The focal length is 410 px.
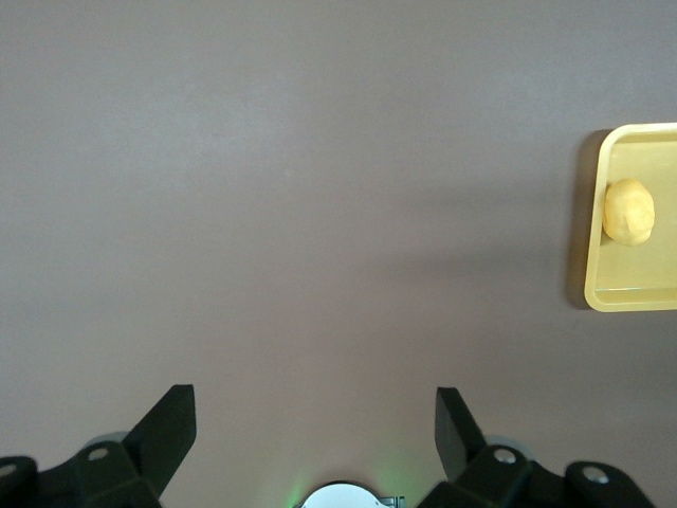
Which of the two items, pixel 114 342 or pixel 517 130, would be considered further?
pixel 114 342

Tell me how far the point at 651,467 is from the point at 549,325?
310mm

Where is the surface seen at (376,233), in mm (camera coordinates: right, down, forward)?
(49, -36, 592)

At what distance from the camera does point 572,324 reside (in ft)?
2.023

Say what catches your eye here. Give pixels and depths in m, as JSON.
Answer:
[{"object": "tray", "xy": [636, 296], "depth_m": 0.603}, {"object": "potato", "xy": [629, 211], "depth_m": 0.543}]

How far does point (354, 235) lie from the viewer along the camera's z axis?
1.946 feet

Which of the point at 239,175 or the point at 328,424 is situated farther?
the point at 328,424

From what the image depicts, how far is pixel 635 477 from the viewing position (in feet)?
2.201

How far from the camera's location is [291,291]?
24.11 inches

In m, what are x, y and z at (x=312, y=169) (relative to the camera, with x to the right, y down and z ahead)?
(-0.041, -0.124, 0.574)

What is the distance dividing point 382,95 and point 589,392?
1.812ft

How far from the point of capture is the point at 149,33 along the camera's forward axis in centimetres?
53.6

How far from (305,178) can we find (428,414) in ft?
1.364

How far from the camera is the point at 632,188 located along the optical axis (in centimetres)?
55.0

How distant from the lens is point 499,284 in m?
0.605

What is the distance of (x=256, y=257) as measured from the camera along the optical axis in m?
0.602

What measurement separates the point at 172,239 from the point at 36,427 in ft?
1.328

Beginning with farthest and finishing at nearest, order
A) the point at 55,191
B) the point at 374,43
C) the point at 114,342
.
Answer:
the point at 114,342 > the point at 55,191 > the point at 374,43
